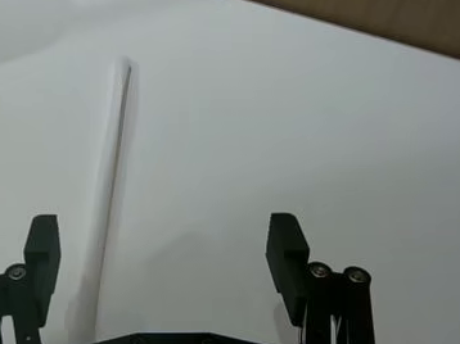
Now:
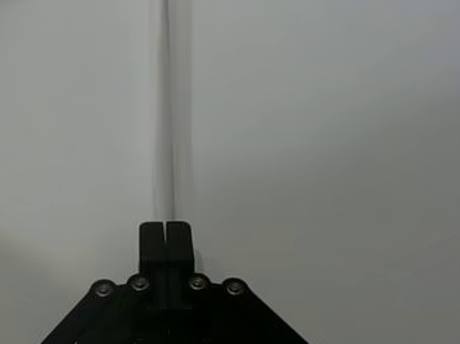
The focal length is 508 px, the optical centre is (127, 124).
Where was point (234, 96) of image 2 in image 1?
[143, 223]
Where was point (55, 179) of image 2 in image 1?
out of view
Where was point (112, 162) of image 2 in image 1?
hidden
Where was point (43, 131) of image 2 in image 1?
out of view
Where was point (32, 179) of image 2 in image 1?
out of view
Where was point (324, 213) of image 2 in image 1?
out of view
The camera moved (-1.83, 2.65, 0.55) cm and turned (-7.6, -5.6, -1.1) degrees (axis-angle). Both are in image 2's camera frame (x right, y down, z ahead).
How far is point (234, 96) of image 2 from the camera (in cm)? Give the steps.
Match in image 1: (143, 223)
Lens distortion: small
Without the rotation = (143, 223) rotated by (7.6, 5.6, 1.1) degrees = (191, 156)
Shift in y = 156 - 96 = 60 px
Pixels from centre = 156 - 124 = 32 px
Depth = (focal length * move down - pixels from centre * move ahead) / shift = (508 * 2.65 - 32 * 0.55) / 60 = (1346.2 - 17.6) / 60 = 1328.6 / 60 = 22.1 cm
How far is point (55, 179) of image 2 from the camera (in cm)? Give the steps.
Match in image 1: out of view, so can't triangulate
Depth ≈ 20.0 cm
